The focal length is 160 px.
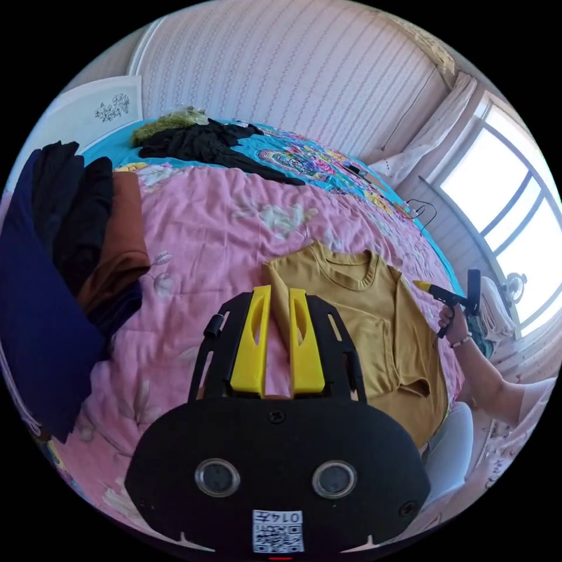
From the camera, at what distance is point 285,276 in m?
0.291

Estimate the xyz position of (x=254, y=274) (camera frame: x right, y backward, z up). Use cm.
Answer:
(-4.6, -27.7, 2.0)

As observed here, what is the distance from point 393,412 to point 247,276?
1.281ft

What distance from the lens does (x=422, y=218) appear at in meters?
1.488

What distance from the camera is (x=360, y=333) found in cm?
28.9

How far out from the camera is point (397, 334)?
32.4cm

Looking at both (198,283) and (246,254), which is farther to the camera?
(246,254)

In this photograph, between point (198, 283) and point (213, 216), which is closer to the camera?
point (198, 283)

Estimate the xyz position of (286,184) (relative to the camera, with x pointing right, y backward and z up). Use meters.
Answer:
(0.014, -0.492, 0.345)

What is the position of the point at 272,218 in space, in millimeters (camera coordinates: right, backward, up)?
(-23, -364, 158)

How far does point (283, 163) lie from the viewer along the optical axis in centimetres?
61.9

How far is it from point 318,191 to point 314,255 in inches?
14.02

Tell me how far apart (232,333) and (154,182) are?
480 mm

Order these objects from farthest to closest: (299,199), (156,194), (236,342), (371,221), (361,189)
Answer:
(361,189) → (371,221) → (299,199) → (156,194) → (236,342)

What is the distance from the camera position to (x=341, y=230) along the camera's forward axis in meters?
0.445

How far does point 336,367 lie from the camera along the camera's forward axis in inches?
2.63

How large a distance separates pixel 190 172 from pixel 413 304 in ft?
2.513

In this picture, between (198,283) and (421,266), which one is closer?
(198,283)

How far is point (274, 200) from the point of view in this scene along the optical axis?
40.8 cm

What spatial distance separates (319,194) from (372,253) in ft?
0.923

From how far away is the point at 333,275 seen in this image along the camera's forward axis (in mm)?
337

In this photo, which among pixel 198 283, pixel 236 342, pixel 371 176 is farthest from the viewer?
pixel 371 176

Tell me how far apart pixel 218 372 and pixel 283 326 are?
176mm
